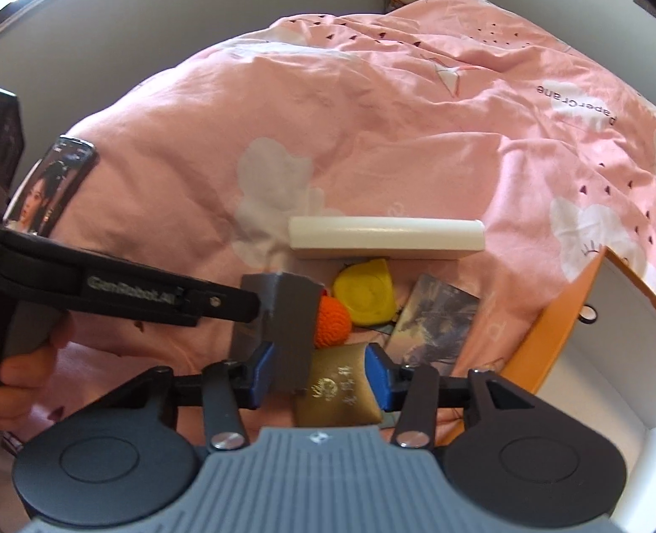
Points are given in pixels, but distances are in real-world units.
Report the point-to-point distance between the spot at pixel (65, 262) and the spot at pixel (501, 224). A rough figure will do.
33cm.
distance camera the spot at pixel (65, 262)
A rough figure will do.
7cm.
Is the spot at pixel (501, 224) nearer the camera than the spot at pixel (229, 370), or is it the reverse?
The spot at pixel (229, 370).
How much distance separates the camera from the spot at pixel (359, 27)? A rough figure will do.
44cm.
